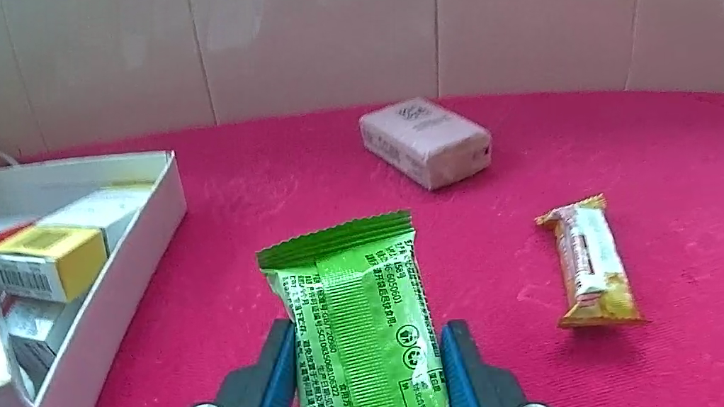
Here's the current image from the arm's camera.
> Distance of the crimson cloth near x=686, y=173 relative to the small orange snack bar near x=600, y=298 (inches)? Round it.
roughly 7 inches
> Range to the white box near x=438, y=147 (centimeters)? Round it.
roughly 24 centimeters
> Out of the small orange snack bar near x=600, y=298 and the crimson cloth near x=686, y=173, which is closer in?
the small orange snack bar
